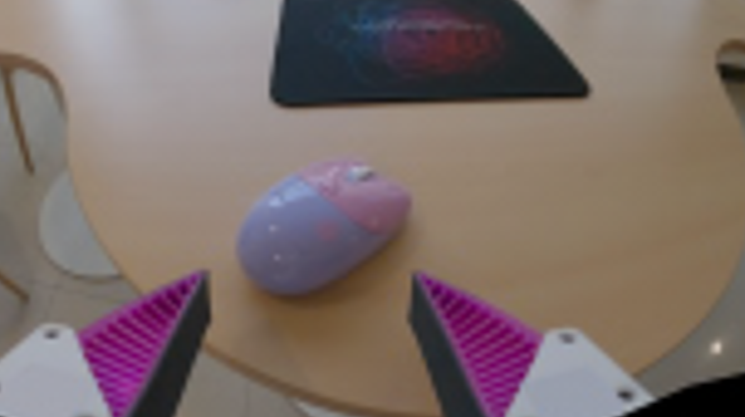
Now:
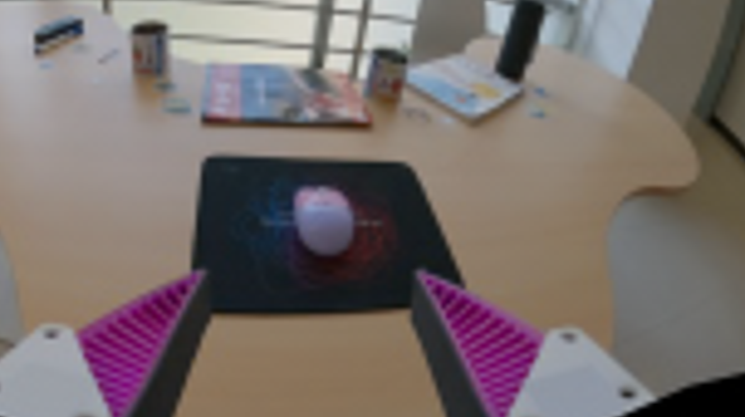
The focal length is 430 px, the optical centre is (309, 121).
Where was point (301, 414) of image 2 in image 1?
[413, 205]
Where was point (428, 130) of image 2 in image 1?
out of view
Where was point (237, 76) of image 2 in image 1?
out of view
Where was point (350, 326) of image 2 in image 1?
[465, 112]
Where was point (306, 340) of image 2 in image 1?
[413, 125]
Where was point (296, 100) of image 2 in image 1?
out of view
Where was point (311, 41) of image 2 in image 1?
out of view
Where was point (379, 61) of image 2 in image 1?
out of view
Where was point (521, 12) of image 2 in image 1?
out of view
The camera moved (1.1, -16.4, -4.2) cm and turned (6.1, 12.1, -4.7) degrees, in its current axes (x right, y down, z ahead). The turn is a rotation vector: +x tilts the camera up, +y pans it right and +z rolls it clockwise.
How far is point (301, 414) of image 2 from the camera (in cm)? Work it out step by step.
Match in image 1: (413, 205)
Lens distortion: too large to triangulate
Depth ~ 29.7 cm
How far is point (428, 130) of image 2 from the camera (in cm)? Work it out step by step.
Match in image 1: out of view, so can't triangulate
Depth ~ 72.1 cm
